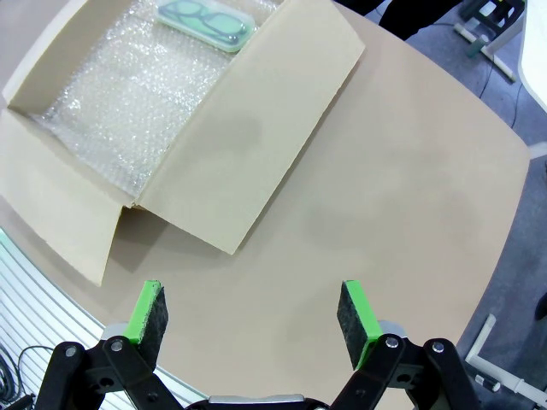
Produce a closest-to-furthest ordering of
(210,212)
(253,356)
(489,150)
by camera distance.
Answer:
(210,212)
(253,356)
(489,150)

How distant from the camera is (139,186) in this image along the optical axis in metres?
0.355

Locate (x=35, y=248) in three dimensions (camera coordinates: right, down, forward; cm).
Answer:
(-35.9, 5.8, 36.6)

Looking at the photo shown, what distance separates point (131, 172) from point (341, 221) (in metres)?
0.271

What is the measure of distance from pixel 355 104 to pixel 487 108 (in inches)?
9.60

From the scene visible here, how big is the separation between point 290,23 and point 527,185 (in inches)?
63.95

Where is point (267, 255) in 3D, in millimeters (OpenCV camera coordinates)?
(-8, 55, 374)

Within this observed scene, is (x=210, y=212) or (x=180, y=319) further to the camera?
(x=180, y=319)

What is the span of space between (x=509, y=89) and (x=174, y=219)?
186.5 centimetres

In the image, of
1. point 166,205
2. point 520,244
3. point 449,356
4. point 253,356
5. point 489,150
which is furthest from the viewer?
point 520,244

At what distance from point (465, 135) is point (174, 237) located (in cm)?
44.0

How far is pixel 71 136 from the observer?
34.7cm

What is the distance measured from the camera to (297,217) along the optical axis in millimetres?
378

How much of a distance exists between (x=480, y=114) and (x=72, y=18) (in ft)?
2.040

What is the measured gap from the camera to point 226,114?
0.300 metres

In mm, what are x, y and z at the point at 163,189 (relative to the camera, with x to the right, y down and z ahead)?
(-107, -21, 287)

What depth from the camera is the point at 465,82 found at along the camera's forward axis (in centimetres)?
127.2

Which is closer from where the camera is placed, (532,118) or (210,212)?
(210,212)

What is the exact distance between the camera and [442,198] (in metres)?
0.388

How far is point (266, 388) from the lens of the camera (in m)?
0.362

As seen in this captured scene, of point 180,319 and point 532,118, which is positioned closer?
point 180,319

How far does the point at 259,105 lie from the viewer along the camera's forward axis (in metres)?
0.316

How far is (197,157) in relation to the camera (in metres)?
0.297
